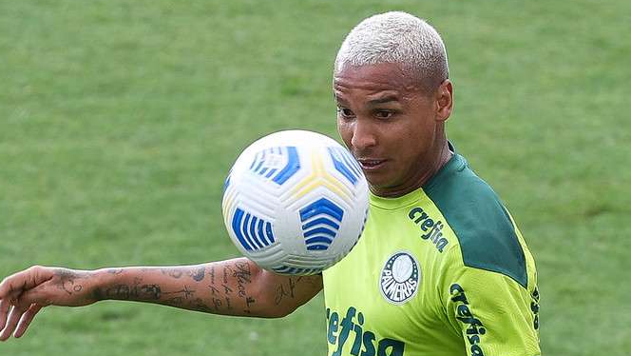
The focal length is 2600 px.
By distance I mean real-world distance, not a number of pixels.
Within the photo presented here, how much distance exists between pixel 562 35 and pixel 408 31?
20903mm

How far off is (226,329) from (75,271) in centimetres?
937

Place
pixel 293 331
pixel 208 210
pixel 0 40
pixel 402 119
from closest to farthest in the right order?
pixel 402 119 → pixel 293 331 → pixel 208 210 → pixel 0 40

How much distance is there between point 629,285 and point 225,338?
11.4 feet

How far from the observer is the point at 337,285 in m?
9.01

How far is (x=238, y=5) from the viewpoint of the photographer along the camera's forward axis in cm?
2989

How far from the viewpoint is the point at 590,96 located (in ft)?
86.8

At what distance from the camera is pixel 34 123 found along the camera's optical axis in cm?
2514

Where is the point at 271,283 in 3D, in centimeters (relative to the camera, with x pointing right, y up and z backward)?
(-17, -40, -994)

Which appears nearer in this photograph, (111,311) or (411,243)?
(411,243)

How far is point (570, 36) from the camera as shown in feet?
95.4

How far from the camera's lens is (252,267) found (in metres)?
9.88

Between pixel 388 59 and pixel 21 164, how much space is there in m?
15.8

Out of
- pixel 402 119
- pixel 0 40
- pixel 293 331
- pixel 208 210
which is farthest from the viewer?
pixel 0 40

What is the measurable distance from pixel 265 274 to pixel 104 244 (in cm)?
1126

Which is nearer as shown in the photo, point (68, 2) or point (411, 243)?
point (411, 243)

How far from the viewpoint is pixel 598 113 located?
25740 mm

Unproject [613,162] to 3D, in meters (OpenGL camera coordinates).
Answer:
(2.74, 0.14, -23.94)

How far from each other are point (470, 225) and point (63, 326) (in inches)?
427

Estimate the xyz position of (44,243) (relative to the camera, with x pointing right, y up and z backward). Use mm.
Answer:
(-2207, -530, -21196)

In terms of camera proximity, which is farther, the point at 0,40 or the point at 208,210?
the point at 0,40

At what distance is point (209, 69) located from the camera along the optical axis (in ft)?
89.5

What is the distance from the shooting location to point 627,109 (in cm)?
2600
